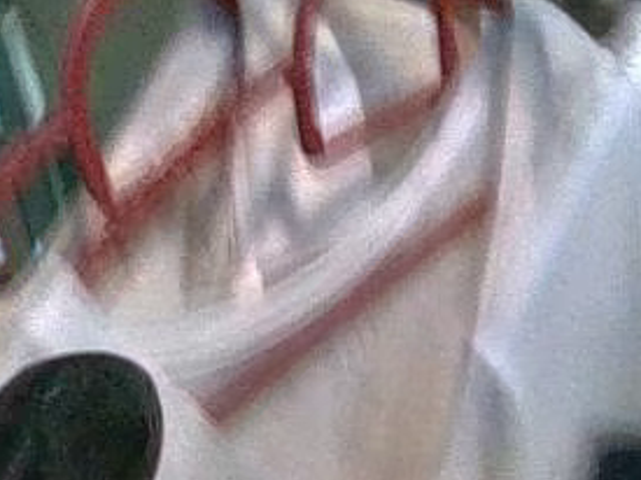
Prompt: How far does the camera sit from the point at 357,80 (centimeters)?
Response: About 32.9 cm

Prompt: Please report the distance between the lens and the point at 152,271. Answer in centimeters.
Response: About 28.6 cm

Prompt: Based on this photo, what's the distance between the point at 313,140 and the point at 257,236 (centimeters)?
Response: About 3.6 cm

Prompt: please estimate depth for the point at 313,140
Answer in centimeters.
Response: About 30.1 cm

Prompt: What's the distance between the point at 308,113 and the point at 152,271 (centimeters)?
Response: About 7.0 cm

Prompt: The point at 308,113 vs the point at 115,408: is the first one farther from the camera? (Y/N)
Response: Y

